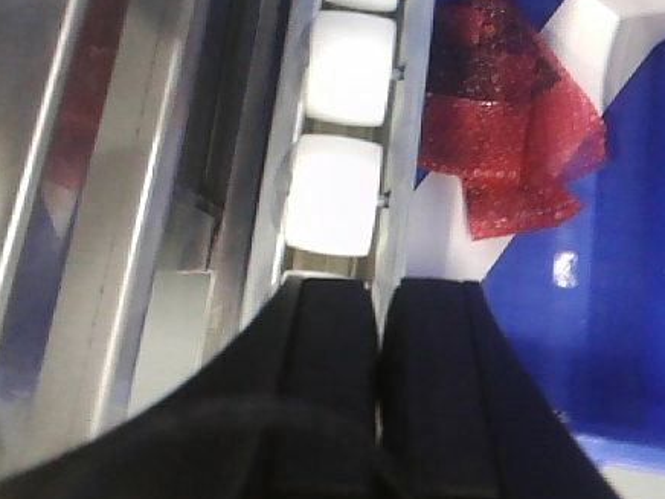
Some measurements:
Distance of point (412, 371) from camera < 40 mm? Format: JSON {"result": false}
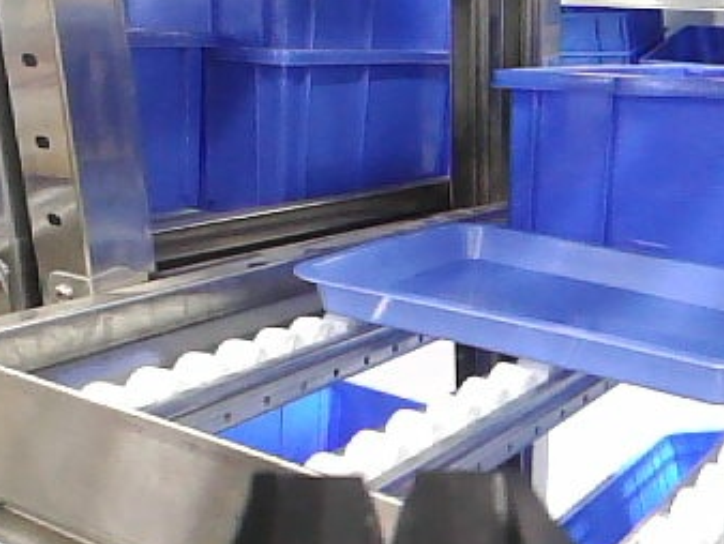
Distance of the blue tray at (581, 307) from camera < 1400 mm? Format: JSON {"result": true}
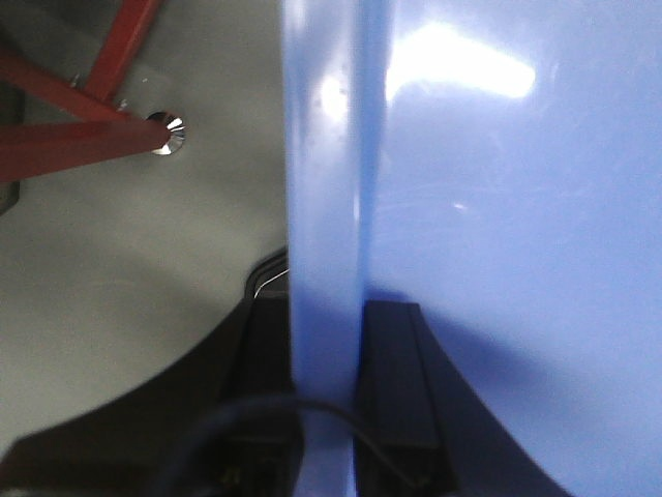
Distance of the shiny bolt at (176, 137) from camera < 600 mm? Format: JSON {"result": false}
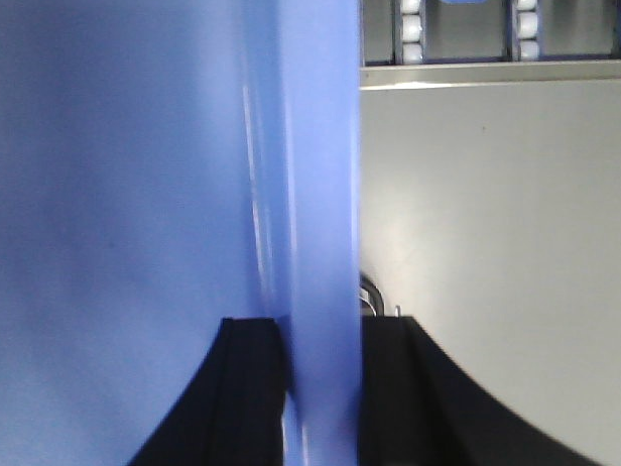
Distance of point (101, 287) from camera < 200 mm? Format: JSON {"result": true}
